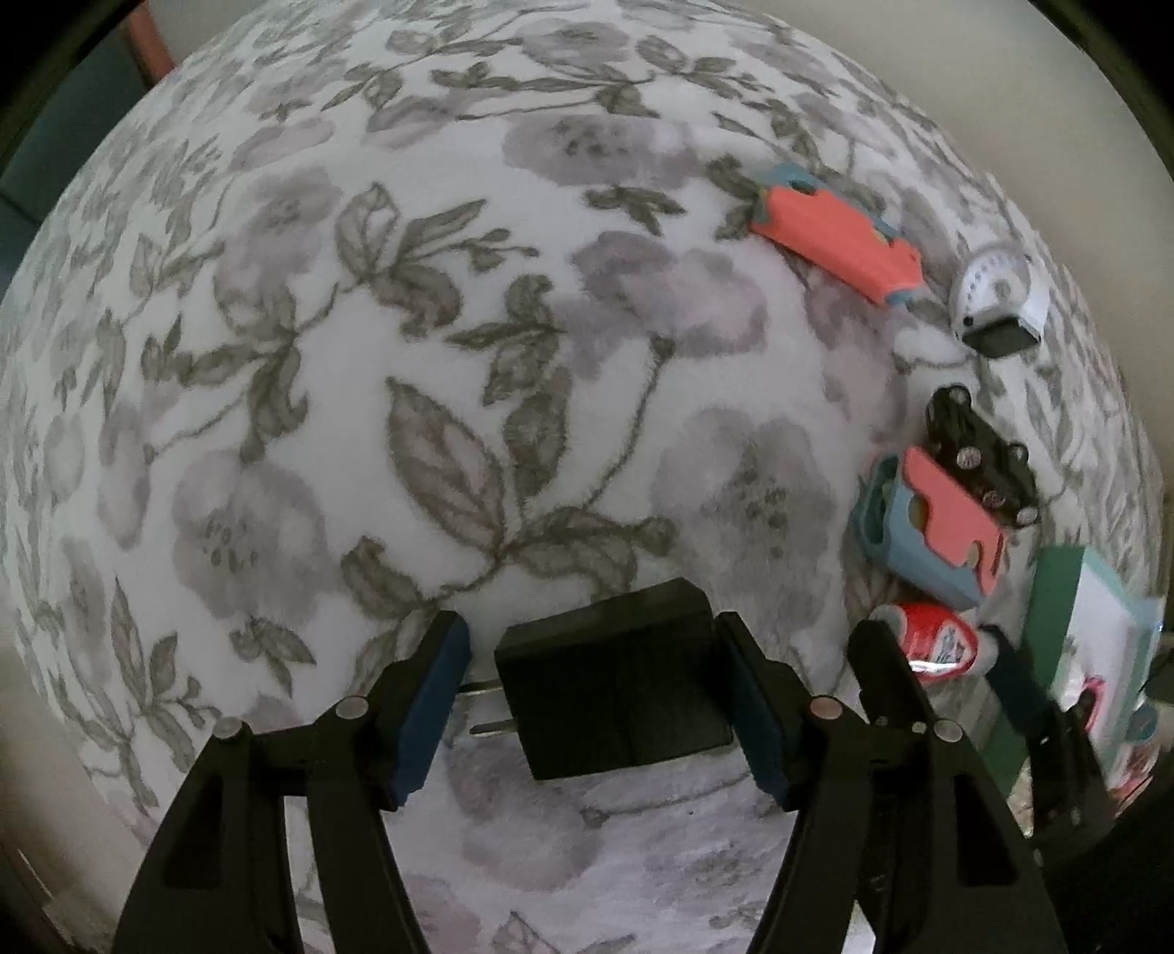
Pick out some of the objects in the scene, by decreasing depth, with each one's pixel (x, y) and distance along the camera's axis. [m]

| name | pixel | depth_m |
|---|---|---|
| red and blue toy | [795, 210] | 0.119 |
| red small can | [938, 645] | 0.111 |

